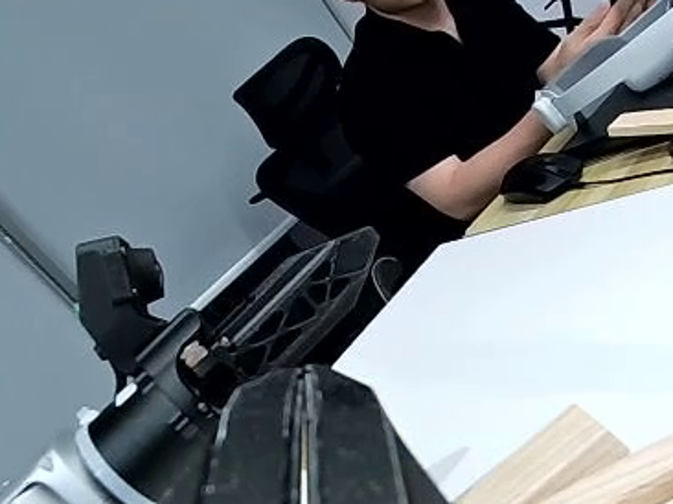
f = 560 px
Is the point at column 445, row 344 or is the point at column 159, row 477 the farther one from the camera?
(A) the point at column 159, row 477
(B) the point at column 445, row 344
B
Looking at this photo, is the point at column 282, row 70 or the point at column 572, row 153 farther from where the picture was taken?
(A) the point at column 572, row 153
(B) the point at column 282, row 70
B
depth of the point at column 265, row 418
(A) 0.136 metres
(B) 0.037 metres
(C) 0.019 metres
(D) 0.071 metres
D
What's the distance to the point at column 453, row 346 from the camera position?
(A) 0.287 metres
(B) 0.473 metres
B
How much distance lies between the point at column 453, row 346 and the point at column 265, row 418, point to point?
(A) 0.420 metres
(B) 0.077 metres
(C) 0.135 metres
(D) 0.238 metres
A
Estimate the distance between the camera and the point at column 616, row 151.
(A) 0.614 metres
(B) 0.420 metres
A
